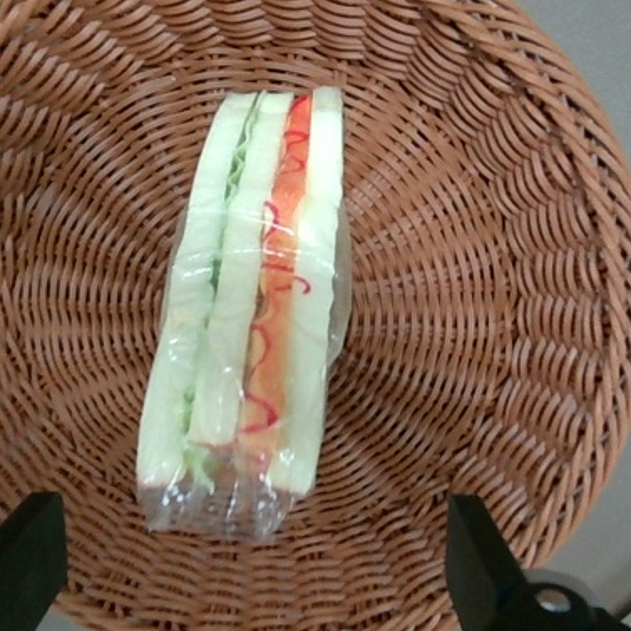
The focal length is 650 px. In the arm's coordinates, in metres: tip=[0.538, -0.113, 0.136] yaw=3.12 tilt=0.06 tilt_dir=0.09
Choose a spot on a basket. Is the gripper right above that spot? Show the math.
Basket: pixel (504, 223)
Where the gripper would land: (264, 491)
Gap right in the image ≈ 0.088 m
Gap up in the image ≈ 0.063 m
Image right, in the arm's axes = (cos(yaw), sin(yaw)) = (cos(3.12), sin(3.12)) = (-1.000, 0.022)
Image up, in the arm's axes = (-sin(yaw), cos(yaw)) = (-0.022, -1.000)
Move = gap right * image right + gap up * image up = 0.088 * (-1.000, 0.022) + 0.063 * (-0.022, -1.000) = (-0.089, -0.061) m
Target = tip + move = (0.538, -0.113) + (-0.089, -0.061) = (0.449, -0.174) m
Length of the move = sqrt((-0.089)^2 + (-0.061)^2) = 0.108 m
Lined up (within 0.02 m)? 0.108 >= 0.02, so no
